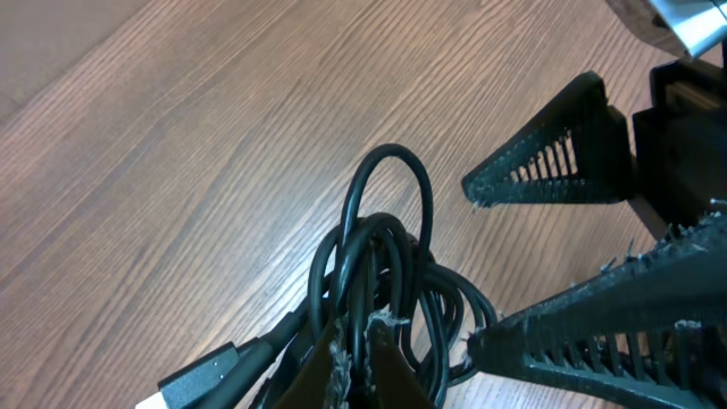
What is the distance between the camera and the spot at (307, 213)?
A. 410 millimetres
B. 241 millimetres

A.

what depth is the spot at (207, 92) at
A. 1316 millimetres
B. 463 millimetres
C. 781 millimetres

B.

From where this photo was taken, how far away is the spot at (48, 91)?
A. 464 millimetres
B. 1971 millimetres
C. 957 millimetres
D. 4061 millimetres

A.

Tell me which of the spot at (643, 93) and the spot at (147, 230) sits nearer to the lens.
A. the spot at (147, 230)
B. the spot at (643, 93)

A.

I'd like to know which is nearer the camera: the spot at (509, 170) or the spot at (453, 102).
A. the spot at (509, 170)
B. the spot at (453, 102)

A.

